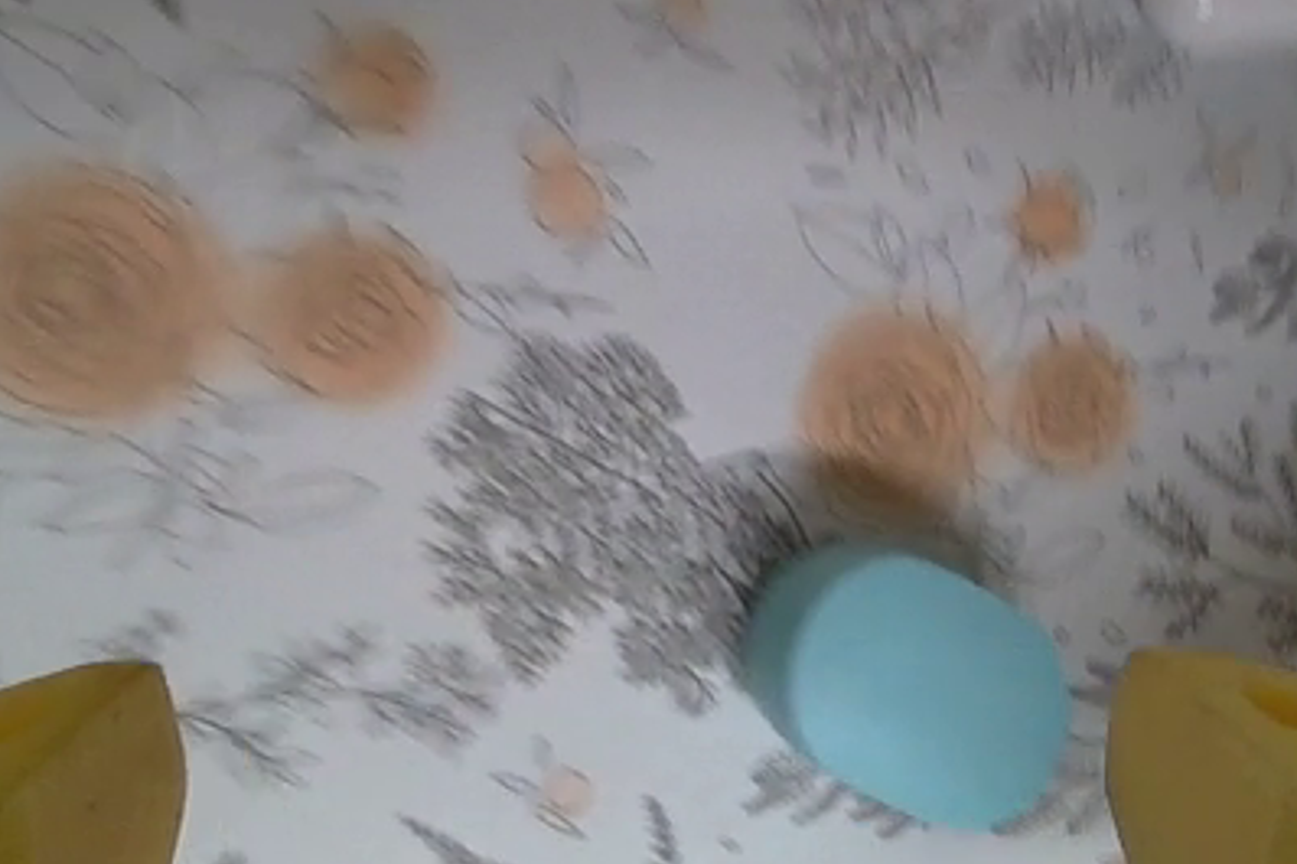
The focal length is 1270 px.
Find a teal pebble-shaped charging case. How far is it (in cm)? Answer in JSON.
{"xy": [888, 670], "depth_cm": 21.4}
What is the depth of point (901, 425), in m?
0.246
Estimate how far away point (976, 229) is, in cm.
25.4
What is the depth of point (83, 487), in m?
0.195
